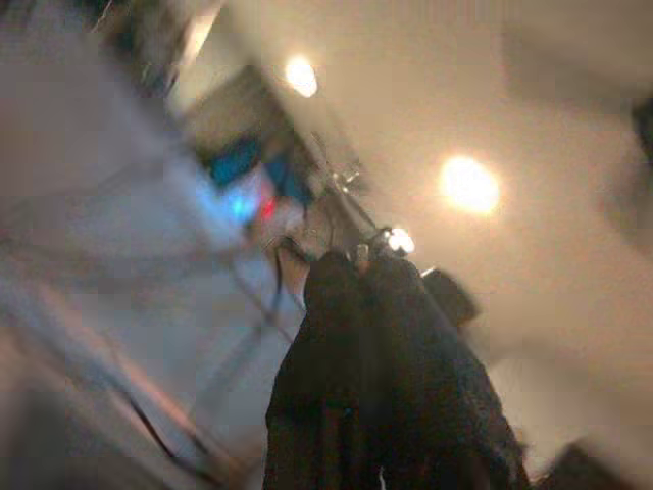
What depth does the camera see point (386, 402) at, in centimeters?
Approximately 6.2cm.
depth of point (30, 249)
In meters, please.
Roughly 0.394m.
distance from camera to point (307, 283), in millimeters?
Roughly 86mm.
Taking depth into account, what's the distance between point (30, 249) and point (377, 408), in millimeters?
My estimate is 443mm.
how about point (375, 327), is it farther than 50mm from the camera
yes
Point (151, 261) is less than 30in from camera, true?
yes
